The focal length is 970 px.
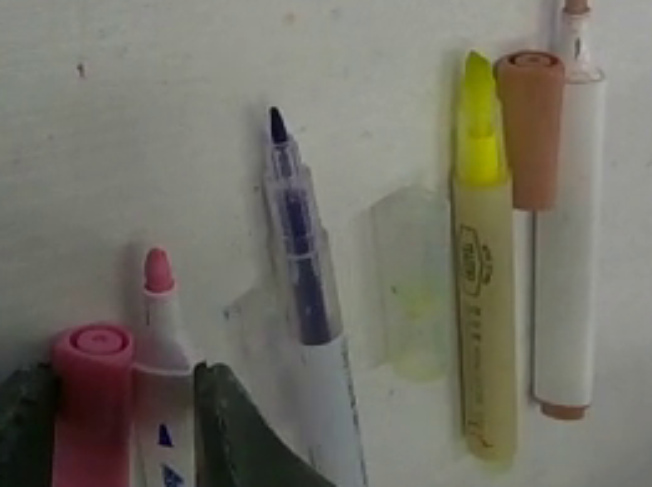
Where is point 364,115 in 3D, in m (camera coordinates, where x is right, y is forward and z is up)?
(0.006, 0.173, 0.023)

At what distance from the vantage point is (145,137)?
14.3 cm

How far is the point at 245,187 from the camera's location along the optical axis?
160mm

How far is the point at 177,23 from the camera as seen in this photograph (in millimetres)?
139

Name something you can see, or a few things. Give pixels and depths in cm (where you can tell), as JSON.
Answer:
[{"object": "brown cap", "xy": [531, 127], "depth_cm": 19.3}, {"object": "clear cap", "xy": [409, 282]}]

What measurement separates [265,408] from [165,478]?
0.086ft

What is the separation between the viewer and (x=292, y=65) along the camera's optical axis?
0.515 ft

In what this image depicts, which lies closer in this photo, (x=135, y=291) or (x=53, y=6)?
(x=53, y=6)

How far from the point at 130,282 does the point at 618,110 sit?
5.01 inches

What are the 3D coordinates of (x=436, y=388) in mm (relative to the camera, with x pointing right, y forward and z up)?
(24, 222, -32)

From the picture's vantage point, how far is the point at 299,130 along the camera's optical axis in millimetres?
164

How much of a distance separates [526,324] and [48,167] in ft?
0.448

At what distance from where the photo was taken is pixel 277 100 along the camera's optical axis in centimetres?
15.8

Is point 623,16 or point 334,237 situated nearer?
point 334,237

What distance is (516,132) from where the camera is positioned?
19.4 centimetres

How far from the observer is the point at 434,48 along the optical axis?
7.01 inches

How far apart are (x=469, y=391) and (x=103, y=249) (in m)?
0.107

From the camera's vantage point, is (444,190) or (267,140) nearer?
(267,140)
